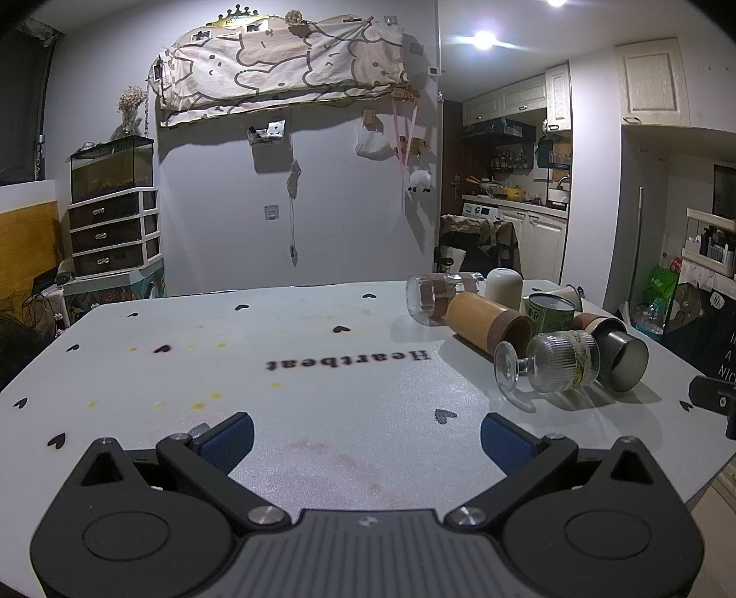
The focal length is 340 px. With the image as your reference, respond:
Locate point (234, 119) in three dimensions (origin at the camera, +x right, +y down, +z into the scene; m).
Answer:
(-0.475, -0.773, 0.986)

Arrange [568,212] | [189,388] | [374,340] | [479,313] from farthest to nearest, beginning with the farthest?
[568,212] > [374,340] > [479,313] > [189,388]

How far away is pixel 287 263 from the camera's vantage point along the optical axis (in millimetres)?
1258

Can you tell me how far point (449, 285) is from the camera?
532mm

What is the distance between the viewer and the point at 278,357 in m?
0.440

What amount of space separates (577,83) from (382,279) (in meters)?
1.716

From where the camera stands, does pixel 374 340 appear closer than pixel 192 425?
No

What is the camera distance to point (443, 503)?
23.3cm

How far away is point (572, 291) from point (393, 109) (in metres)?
0.981

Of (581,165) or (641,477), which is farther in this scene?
(581,165)

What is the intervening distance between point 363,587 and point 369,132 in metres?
1.313

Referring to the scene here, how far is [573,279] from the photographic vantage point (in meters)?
1.768

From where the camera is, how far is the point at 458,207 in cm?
319.7

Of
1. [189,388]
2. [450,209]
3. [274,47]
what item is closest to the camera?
[189,388]

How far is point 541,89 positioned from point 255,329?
97.72 inches

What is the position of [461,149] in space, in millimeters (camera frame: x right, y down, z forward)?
(940, -1863, 2992)

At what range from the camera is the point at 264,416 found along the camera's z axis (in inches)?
12.98

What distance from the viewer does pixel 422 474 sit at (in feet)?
0.857

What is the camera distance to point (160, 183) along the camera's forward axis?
1.028 metres

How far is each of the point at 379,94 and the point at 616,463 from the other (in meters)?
1.307

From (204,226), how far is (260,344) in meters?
0.912

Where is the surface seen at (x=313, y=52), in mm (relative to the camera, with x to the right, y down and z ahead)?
(-194, -1015, 909)

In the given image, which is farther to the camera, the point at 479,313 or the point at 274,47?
the point at 274,47
